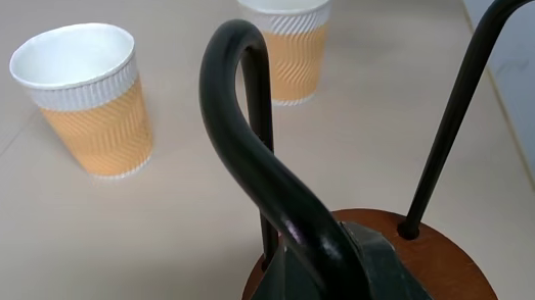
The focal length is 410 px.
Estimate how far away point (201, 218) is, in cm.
26.8
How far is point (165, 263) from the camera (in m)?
0.25
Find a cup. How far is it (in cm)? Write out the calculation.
Position in the image: (77, 70)
Edge pixels: (53, 127), (136, 64)
Span in the image = √((136 - 53)² + (127 - 64)²) = 104 px
Real span ≈ 6.6 cm
Distance from the camera = focal length · real span / span in the image = 410 · 6.6 / 104 = 26.0 cm
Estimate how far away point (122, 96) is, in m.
0.25
